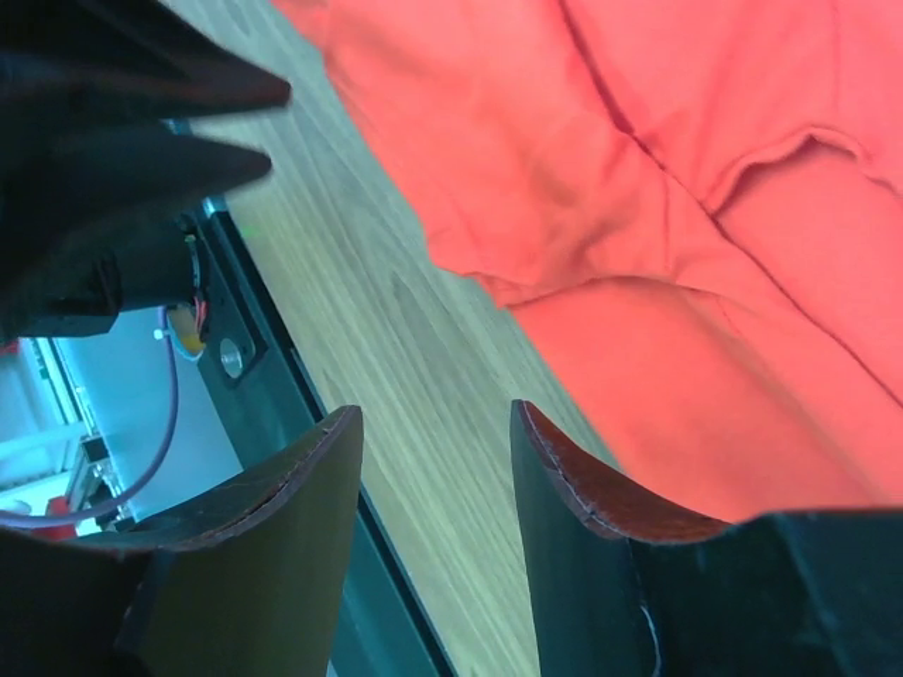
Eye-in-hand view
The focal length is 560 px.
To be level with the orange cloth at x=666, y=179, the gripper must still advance 6.2 centimetres.
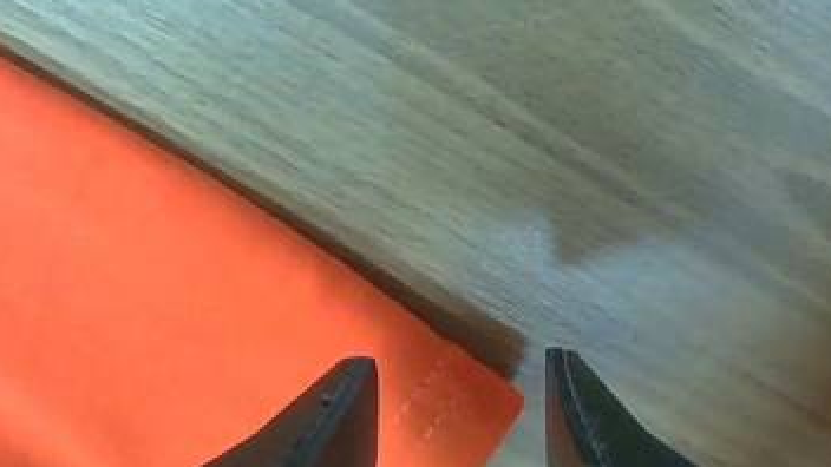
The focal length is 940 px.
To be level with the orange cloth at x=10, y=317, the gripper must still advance 2.7 centimetres.
